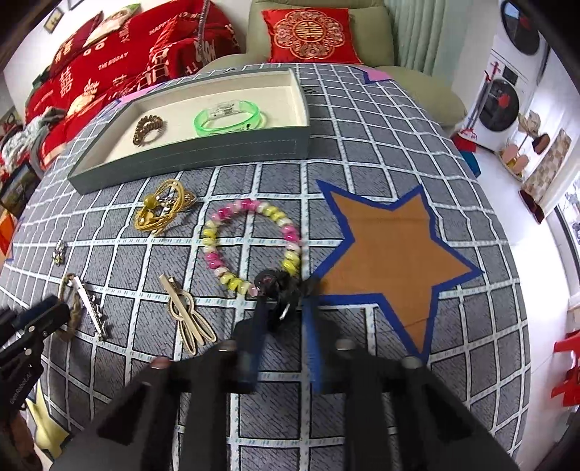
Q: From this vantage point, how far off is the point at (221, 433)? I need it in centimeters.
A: 4 centimeters
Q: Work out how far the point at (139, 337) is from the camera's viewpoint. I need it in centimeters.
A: 12 centimeters
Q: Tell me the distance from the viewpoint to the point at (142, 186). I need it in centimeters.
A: 19 centimeters
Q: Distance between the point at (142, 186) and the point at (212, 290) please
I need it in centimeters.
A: 14 centimeters
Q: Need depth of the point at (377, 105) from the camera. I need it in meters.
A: 0.27 meters
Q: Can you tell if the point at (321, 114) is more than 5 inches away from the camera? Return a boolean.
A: true
